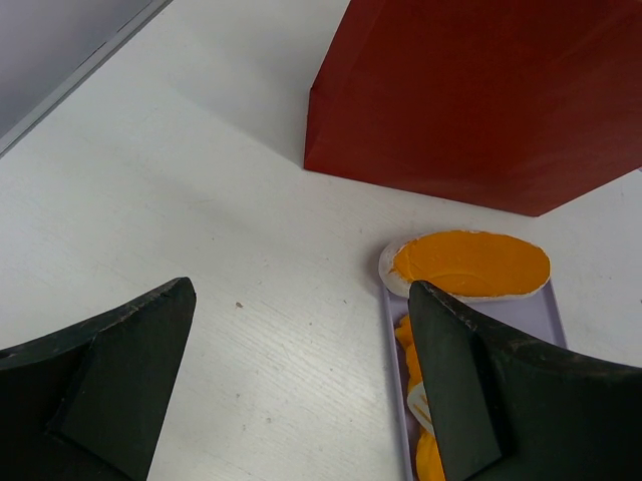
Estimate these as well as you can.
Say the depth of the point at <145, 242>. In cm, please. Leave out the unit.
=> 36.3
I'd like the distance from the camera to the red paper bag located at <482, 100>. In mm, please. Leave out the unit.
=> 315
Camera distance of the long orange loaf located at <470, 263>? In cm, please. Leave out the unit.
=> 39.9
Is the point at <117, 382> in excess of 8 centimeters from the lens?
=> yes
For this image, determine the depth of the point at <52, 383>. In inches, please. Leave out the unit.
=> 2.8
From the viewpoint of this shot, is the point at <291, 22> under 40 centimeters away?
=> no
